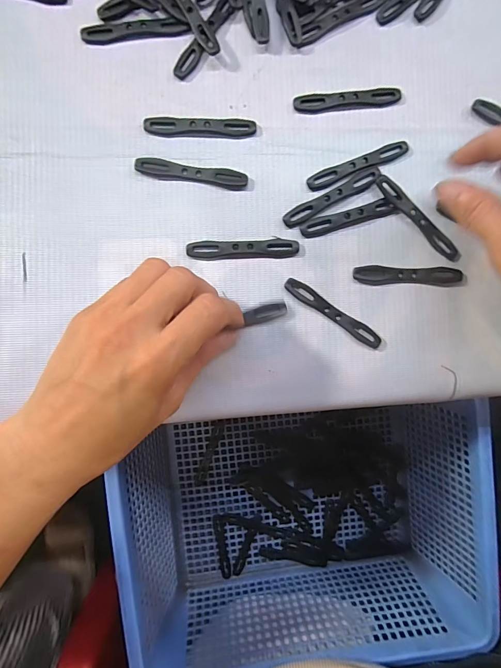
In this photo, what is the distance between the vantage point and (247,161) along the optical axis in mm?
230

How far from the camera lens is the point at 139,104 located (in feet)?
0.749

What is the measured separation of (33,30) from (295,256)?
21.2 cm

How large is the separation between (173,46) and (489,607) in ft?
1.593

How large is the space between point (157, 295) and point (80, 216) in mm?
96

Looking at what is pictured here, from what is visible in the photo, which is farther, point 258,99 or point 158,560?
point 158,560

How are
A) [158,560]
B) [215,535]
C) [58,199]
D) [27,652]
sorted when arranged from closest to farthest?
1. [58,199]
2. [158,560]
3. [215,535]
4. [27,652]

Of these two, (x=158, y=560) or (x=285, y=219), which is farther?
(x=158, y=560)

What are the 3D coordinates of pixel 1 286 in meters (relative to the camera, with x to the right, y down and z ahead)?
(-0.149, -0.028, 0.220)

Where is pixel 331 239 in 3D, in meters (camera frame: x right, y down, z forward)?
(0.052, -0.060, 0.233)

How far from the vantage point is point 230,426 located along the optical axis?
38.1 centimetres

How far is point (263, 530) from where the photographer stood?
0.390 meters

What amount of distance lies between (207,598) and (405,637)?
0.601 feet

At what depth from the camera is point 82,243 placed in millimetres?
225

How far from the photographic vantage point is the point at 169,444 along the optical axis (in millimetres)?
376

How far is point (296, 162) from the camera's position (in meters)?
0.232

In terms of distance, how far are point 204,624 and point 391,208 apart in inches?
15.32

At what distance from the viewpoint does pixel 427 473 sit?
36.2 cm

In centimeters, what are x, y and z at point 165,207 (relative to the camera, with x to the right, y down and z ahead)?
(-5.3, -7.8, 22.8)

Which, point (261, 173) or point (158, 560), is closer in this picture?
point (261, 173)

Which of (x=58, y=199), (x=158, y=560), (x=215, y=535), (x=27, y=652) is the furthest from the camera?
(x=27, y=652)

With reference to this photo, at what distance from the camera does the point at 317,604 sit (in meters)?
0.349

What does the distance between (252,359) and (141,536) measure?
19.8cm
